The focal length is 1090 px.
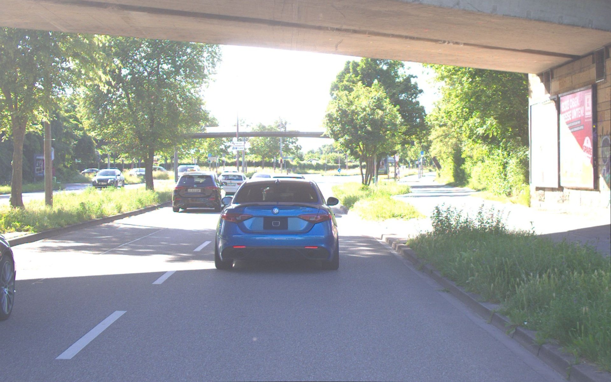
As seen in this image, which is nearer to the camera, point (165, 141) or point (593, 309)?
point (593, 309)

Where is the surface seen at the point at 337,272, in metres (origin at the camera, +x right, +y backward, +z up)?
(0.50, -16.10, -1.25)

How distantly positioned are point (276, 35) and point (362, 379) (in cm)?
1760

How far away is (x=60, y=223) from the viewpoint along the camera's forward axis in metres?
26.0

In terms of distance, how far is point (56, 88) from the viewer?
3339 centimetres

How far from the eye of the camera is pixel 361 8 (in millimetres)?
20947

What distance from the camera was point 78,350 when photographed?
29.8ft

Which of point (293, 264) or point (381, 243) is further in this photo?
point (381, 243)

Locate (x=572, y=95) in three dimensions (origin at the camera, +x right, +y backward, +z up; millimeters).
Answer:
(7829, -31719, 2659)

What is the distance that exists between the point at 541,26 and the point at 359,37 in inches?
167

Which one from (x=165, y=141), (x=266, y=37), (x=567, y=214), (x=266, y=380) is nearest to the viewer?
(x=266, y=380)

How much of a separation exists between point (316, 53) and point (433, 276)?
43.0 feet

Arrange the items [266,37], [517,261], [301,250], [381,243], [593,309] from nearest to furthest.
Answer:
[593,309]
[517,261]
[301,250]
[381,243]
[266,37]

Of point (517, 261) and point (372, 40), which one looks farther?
point (372, 40)

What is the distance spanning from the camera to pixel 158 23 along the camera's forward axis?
2260 centimetres

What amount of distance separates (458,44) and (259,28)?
5.99 metres

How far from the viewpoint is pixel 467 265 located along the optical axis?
14329 millimetres

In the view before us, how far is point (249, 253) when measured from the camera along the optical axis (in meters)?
15.4

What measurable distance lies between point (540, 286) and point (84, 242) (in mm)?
13856

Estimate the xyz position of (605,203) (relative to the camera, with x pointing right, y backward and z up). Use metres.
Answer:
(7.97, -28.80, -0.43)

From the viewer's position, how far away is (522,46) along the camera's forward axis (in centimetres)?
2762

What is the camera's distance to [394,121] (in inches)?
2478

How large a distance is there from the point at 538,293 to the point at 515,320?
38 cm
